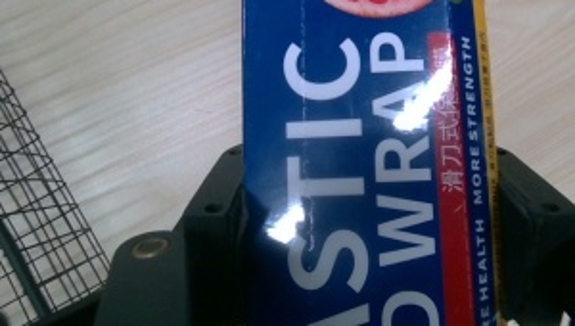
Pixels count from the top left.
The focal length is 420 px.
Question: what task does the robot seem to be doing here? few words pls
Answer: Picking up or moving a box

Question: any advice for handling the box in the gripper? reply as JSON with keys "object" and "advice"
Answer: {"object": "blue wrap box", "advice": "Grip it gently by the sides so the carton isn't crushed, and watch for a cutting edge."}

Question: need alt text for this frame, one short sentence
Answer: A blue plastic wrap box sits between black gripper fingers above a pale wood-grain surface.

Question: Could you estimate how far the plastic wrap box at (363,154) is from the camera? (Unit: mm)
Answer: 67 mm

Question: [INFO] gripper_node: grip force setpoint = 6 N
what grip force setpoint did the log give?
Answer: 6 N

